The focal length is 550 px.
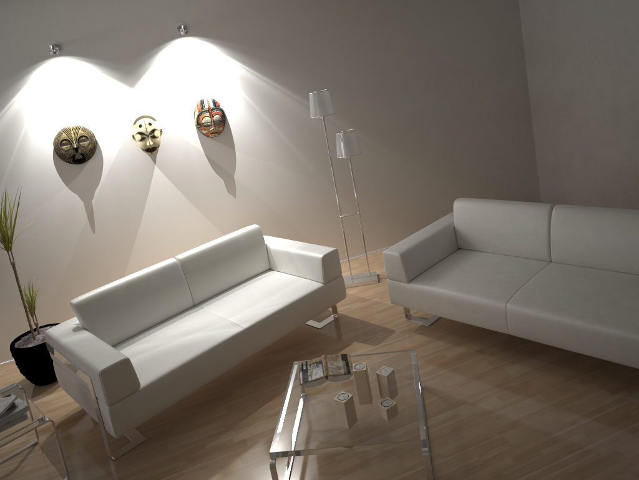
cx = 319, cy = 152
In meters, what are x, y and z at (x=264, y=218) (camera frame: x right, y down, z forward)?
(-0.49, 0.60, 4.94)

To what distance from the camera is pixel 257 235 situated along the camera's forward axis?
4252 mm

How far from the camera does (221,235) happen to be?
4.82 metres

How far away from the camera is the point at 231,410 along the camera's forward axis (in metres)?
3.22

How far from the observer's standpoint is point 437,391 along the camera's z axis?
3052mm

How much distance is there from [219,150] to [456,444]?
9.73ft

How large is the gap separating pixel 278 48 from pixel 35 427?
3.27m

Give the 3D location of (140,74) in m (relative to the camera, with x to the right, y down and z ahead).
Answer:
(-1.46, -0.64, 4.47)

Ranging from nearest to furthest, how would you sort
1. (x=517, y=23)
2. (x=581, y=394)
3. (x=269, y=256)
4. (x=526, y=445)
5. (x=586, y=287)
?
(x=526, y=445) < (x=581, y=394) < (x=586, y=287) < (x=269, y=256) < (x=517, y=23)

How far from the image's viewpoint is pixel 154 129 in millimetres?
4450

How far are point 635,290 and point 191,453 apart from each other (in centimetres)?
254

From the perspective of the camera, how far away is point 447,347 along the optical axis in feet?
11.4

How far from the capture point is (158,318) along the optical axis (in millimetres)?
3627

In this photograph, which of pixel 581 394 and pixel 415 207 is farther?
pixel 415 207

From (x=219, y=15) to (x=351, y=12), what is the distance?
1200 mm

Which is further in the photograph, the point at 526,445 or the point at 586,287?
the point at 586,287

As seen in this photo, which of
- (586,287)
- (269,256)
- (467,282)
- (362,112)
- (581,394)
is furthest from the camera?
(362,112)

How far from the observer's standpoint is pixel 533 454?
2.49m

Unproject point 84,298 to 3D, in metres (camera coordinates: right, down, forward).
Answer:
(-1.46, 0.91, 3.40)

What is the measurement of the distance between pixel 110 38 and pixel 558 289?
3698 millimetres

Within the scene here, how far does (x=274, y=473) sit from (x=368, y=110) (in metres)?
3.34

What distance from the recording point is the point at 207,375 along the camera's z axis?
319cm

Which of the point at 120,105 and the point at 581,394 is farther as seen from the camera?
the point at 120,105
